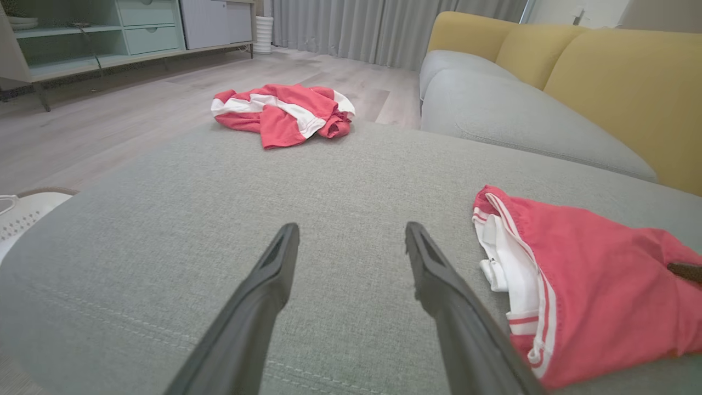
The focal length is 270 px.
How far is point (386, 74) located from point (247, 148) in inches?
117.55

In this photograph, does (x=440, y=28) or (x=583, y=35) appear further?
(x=440, y=28)

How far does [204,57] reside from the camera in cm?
245.4

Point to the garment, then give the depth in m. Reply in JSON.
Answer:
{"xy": [592, 274], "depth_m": 0.203}

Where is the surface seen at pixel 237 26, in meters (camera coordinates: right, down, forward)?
(-1.002, -1.630, 2.319)

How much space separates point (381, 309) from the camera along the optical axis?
205 millimetres

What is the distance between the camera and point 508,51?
2081mm

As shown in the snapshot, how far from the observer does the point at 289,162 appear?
33.4 centimetres

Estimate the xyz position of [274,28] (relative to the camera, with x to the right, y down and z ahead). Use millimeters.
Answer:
(-1006, -2406, 3494)

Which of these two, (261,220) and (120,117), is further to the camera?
(120,117)

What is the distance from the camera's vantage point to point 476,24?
231.4 centimetres

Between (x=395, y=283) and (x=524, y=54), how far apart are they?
2235 mm

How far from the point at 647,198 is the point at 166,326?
615 millimetres

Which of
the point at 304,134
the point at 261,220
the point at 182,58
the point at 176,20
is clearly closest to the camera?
the point at 261,220

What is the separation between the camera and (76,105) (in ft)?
4.28

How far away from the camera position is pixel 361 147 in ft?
1.27

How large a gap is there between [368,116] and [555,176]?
1.43m

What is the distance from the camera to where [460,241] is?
0.26 m
